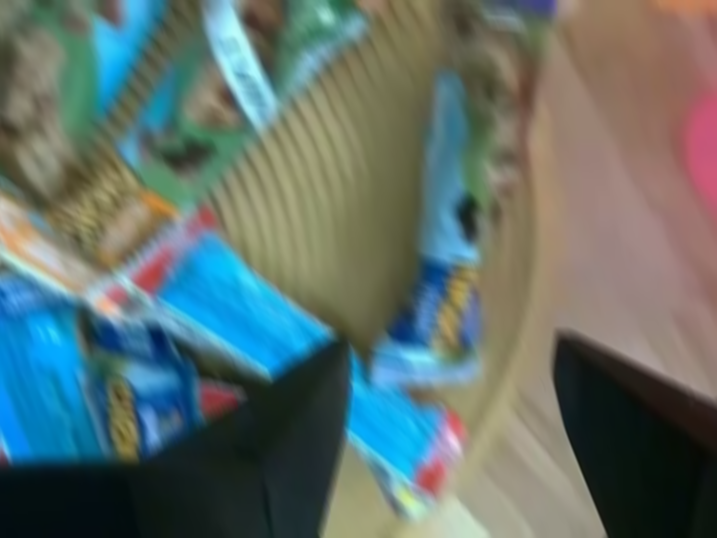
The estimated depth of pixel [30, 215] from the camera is 0.147 m.
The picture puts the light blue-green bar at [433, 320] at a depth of 0.156 m.
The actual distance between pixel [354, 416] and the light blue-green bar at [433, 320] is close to 0.044 m.
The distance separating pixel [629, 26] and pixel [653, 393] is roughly 0.136 m.
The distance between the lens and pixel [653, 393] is 0.069 m.
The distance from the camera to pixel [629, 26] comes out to 0.151 m.
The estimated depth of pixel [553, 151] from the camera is 0.163 m.
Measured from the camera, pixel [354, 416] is 0.168 m away.
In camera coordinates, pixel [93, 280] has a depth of 0.148 m.
